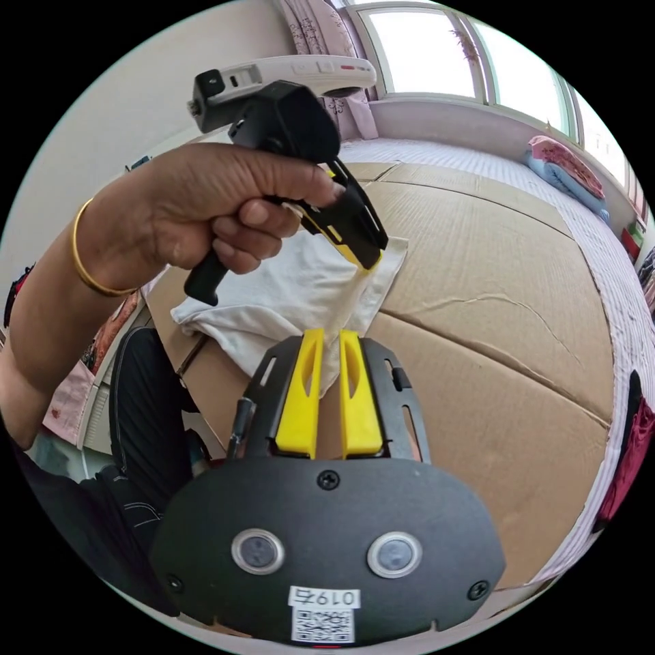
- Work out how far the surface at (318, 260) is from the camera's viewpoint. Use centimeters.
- 35.6 centimeters
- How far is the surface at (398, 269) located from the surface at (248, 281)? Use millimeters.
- 301 millimeters
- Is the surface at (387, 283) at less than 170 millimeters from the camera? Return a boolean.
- false
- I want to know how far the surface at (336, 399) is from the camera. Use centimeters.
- 23.4 centimeters
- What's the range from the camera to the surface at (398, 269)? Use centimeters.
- 31.2 centimeters
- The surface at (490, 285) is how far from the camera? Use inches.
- 10.0 inches
